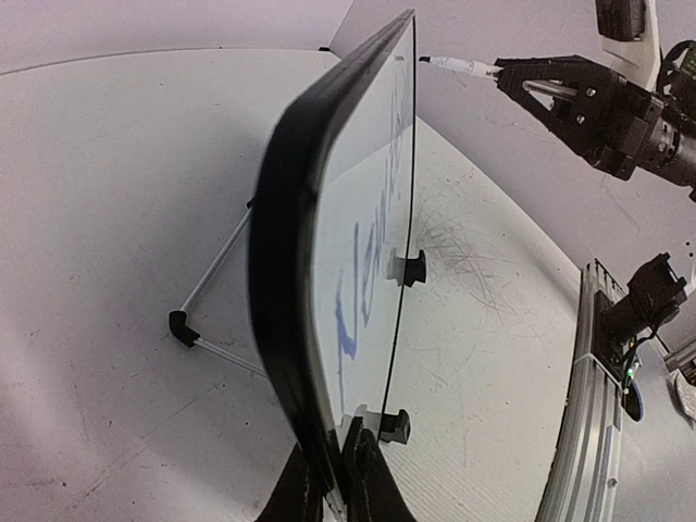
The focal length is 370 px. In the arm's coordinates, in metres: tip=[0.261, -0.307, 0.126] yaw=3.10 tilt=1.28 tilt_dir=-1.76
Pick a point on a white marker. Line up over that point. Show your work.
White marker: pixel (480, 70)
Spot straight below the gripper: (241, 492)
Gap right in the image ~ 0.066 m
Gap up in the image ~ 0.207 m
Image right, in the arm's axes = (cos(yaw), sin(yaw)) = (cos(3.10), sin(3.10)) = (-0.999, 0.042)
Image up, in the arm's axes = (-sin(yaw), cos(yaw)) = (-0.042, -0.999)
Move = gap right * image right + gap up * image up = 0.066 * (-0.999, 0.042) + 0.207 * (-0.042, -0.999) = (-0.075, -0.204) m
Goal = tip + move = (0.261, -0.307) + (-0.075, -0.204) = (0.186, -0.511) m
Length of the move = sqrt((-0.075)**2 + (-0.204)**2) = 0.217 m
Lined up already (within 0.02 m)? 0.217 >= 0.02, so no
